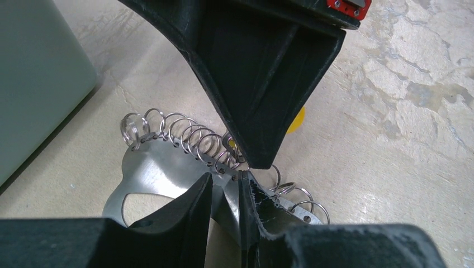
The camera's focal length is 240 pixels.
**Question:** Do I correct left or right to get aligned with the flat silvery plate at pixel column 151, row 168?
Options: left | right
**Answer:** left

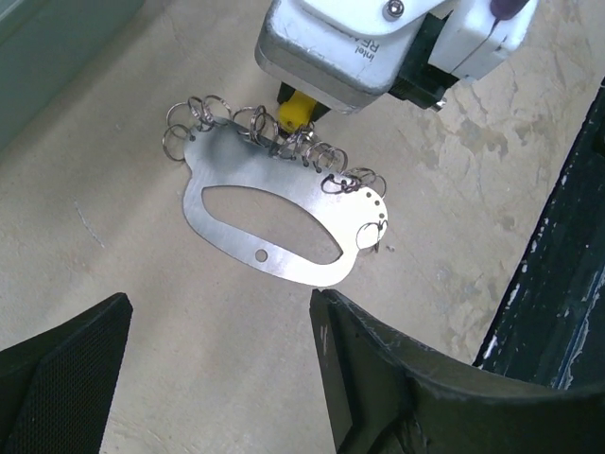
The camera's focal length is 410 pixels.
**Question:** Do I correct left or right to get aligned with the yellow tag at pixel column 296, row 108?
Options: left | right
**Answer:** right

